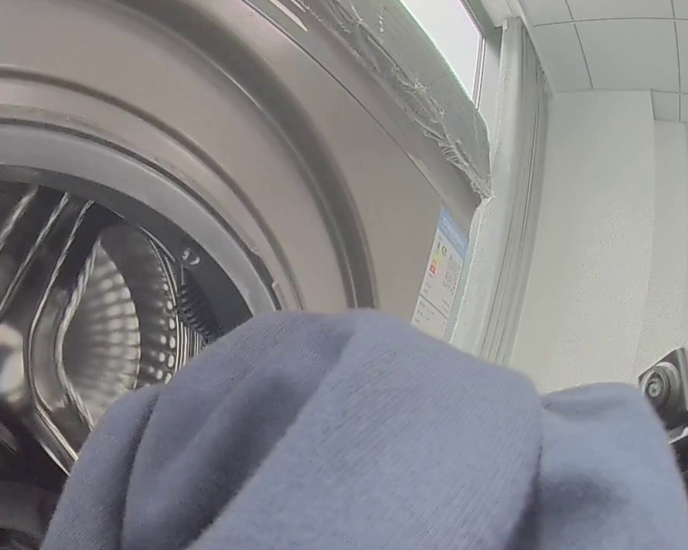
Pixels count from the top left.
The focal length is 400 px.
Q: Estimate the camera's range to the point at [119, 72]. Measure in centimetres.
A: Close to 14.9 cm.
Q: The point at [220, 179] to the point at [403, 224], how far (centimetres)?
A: roughly 14.4 cm
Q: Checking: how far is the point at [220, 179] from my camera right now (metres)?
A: I'd estimate 0.190 m.
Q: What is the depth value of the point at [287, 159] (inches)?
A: That's 8.5 in.
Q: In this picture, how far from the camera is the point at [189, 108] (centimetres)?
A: About 17.4 cm from the camera.
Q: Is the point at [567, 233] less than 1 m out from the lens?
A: no
